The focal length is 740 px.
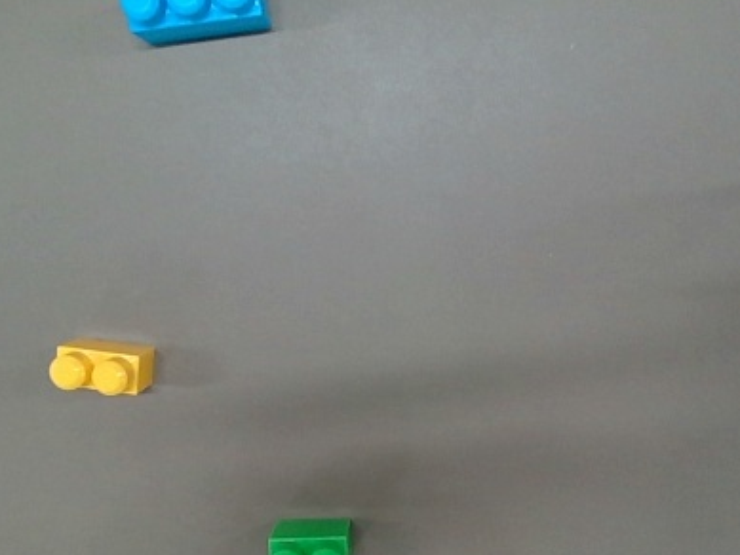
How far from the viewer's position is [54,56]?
0.58 m

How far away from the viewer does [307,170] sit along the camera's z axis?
58.3cm

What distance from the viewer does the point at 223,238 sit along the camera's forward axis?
0.59 metres

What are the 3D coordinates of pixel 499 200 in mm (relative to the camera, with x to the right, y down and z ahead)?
(101, -59, 578)

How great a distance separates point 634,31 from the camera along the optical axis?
561 mm

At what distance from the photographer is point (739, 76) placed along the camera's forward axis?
56.0 centimetres

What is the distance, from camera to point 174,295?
1.959ft

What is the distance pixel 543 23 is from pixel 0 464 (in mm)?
561

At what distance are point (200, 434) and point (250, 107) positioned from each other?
0.26m

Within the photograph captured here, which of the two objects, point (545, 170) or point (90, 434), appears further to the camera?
point (90, 434)

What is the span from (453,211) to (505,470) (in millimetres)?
217

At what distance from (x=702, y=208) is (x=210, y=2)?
398mm

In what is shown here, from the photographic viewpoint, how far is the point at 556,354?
587mm

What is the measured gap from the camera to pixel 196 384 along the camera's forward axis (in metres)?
0.60

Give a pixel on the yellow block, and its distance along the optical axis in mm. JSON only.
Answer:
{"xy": [103, 369], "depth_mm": 554}

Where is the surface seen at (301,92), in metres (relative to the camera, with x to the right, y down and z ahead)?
(-0.051, -0.140, 0.578)

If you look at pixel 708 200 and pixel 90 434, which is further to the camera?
pixel 90 434

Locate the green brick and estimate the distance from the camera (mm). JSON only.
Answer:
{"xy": [312, 550], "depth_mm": 573}
